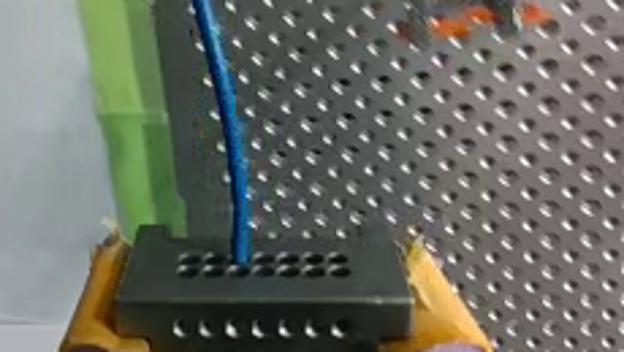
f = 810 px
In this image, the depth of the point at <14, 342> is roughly 55.7 centimetres.
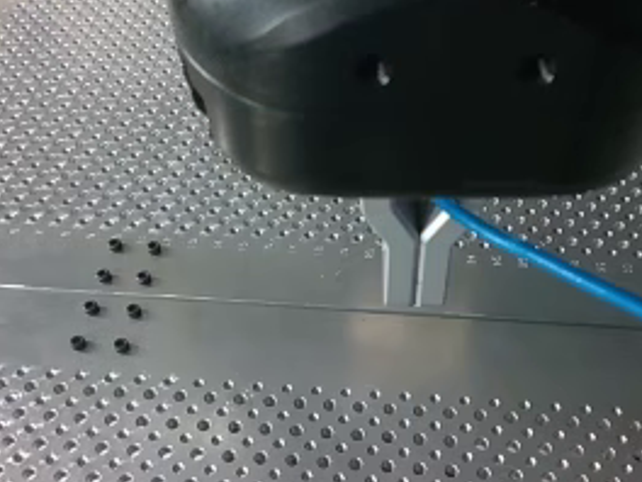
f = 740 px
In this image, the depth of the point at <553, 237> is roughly 58.2 centimetres.
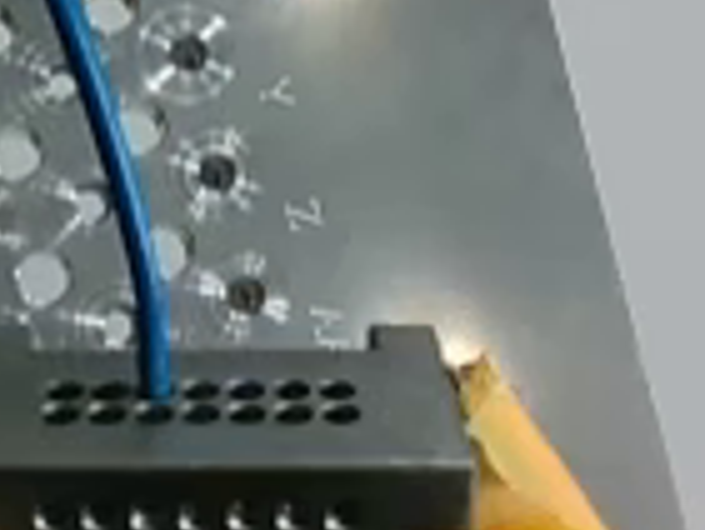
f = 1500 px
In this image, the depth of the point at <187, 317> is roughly 23.6 centimetres.
